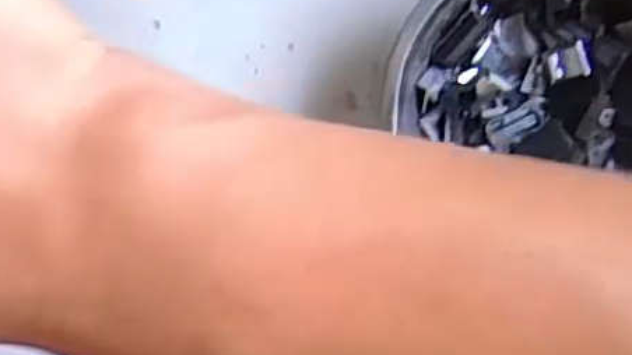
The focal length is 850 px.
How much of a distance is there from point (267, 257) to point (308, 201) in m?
0.01

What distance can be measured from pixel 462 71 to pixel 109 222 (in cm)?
35.9

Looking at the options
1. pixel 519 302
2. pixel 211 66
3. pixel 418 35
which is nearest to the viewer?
pixel 519 302

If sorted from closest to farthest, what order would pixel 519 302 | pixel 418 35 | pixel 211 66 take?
pixel 519 302
pixel 418 35
pixel 211 66

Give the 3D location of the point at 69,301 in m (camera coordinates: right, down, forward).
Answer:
(-0.041, 0.020, 0.141)

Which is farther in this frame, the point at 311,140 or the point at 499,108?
the point at 499,108

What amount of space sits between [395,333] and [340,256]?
14 mm

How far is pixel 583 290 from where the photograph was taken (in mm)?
129

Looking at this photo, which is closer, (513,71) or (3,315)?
(3,315)

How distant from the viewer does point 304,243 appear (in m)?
0.13

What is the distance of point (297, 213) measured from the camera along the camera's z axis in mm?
134

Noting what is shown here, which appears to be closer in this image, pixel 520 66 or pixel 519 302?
pixel 519 302

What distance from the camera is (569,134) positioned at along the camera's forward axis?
1.516ft

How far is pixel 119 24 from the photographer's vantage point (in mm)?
502

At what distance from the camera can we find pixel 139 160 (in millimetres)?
136

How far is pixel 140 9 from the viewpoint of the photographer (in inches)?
19.69

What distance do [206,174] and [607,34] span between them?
373 mm

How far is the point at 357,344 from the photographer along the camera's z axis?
0.13 meters

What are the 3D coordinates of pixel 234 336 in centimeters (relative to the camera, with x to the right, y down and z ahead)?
(-1.3, 2.5, 13.6)

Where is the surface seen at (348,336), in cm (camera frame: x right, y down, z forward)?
(0.5, 2.5, 13.3)

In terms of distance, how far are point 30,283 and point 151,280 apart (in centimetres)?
2.1

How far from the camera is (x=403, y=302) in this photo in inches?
5.20

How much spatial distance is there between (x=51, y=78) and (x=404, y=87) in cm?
32.5
